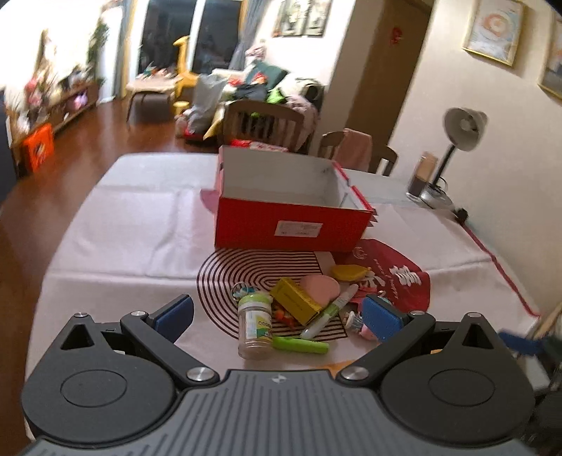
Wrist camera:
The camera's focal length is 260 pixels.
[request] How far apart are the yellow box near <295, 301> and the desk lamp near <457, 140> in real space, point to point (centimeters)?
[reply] It's about 72.9 centimeters.
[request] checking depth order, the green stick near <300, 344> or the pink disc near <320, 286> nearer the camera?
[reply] the green stick
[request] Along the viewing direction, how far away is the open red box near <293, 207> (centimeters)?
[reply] It's roughly 42.0 centimeters from the lens.
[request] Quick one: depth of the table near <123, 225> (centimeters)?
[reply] Its depth is about 44.1 centimeters.
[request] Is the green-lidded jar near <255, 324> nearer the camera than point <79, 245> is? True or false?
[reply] True
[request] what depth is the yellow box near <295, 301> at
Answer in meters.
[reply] That's 0.361 meters.
